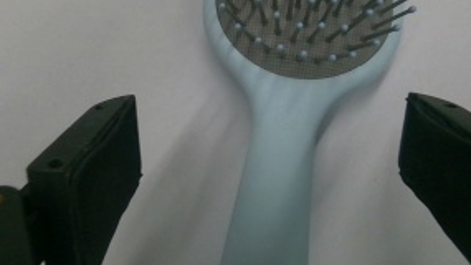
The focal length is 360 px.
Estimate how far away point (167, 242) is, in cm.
11.7
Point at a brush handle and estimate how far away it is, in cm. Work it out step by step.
Position in the image: (265, 249)
Endpoints: (237, 195), (310, 201)
Span in the image = sqrt((310 - 237)^2 + (201 - 195)^2) = 73 px
Real span ≈ 2.1 cm
Distance from the camera = focal length * real span / span in the image = 360 * 2.1 / 73 = 10.4 cm
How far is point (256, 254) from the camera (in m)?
0.10
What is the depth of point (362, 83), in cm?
11.8
